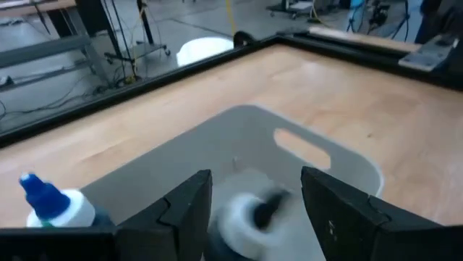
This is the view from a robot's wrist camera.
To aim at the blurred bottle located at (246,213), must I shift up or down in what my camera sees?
Down.

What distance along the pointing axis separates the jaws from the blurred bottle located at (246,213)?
3.6 centimeters.

